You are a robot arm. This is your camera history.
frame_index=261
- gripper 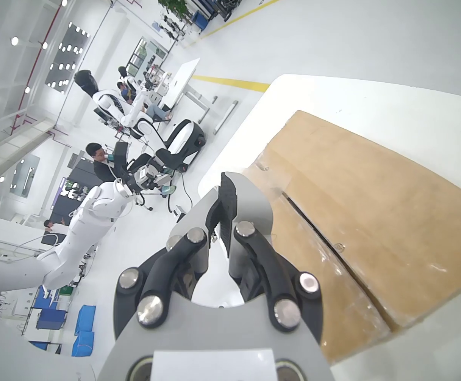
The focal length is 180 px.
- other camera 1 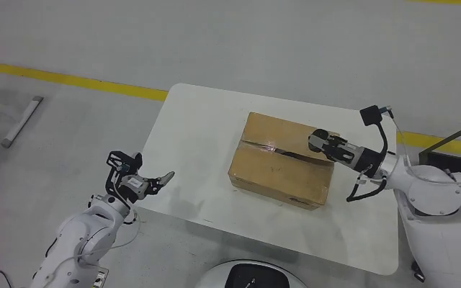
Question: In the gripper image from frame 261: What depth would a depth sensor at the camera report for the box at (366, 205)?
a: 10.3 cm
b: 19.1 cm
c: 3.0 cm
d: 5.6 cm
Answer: b

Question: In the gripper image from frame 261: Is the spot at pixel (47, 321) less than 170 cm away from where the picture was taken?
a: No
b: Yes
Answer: a

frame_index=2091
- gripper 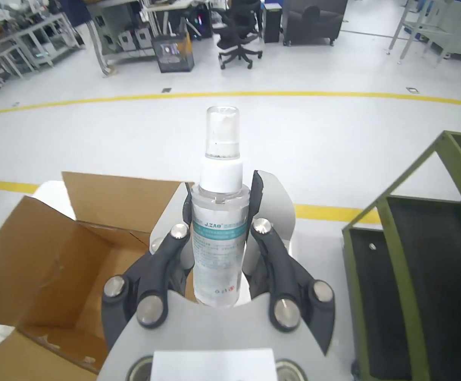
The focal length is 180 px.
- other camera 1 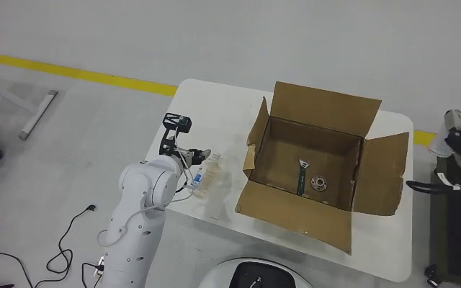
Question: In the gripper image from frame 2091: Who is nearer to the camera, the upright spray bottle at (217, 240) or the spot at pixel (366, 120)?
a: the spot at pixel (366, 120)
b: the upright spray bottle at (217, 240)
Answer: b

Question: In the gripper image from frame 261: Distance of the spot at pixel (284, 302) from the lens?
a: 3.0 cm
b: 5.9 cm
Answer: b

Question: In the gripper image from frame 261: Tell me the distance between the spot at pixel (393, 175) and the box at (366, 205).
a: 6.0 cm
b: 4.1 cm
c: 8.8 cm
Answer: b

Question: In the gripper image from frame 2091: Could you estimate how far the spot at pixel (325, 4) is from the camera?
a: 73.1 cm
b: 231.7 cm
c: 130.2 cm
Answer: b

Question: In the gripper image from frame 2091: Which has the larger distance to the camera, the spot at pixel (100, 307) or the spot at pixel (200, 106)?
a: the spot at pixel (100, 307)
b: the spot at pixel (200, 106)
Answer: b

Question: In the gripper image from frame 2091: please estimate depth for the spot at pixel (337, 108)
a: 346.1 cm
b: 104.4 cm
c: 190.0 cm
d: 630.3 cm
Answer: c

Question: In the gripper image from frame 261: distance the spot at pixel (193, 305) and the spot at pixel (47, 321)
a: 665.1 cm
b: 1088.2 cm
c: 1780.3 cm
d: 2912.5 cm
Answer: a

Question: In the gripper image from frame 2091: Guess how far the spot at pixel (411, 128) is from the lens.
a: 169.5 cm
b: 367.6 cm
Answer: a

